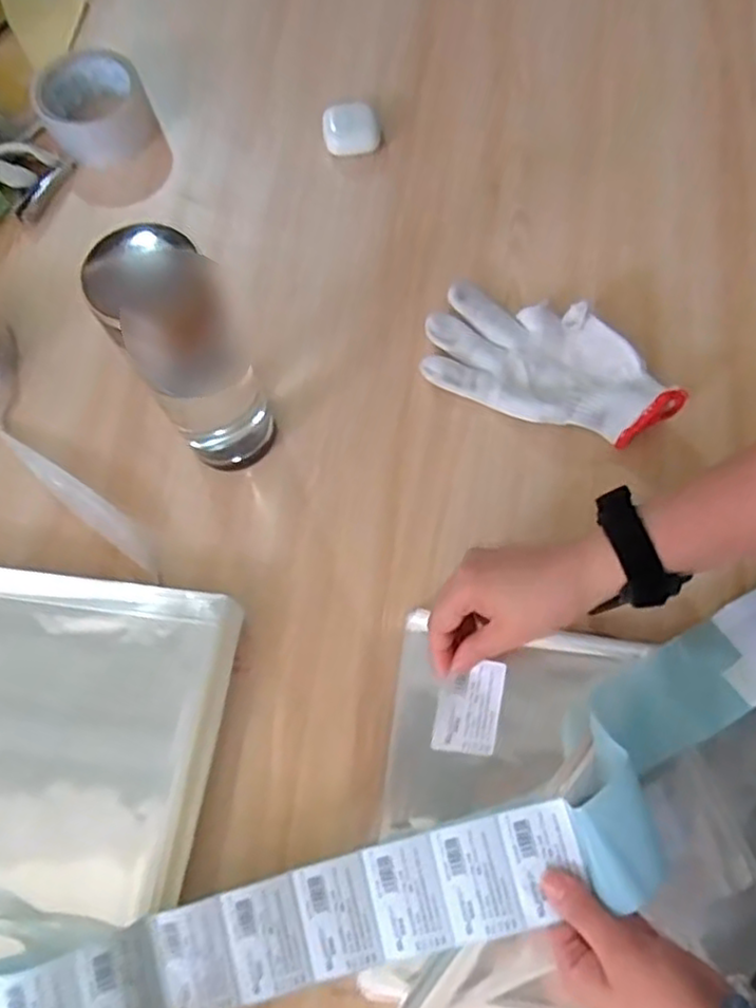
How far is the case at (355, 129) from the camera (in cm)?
63.6
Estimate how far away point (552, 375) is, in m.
0.53
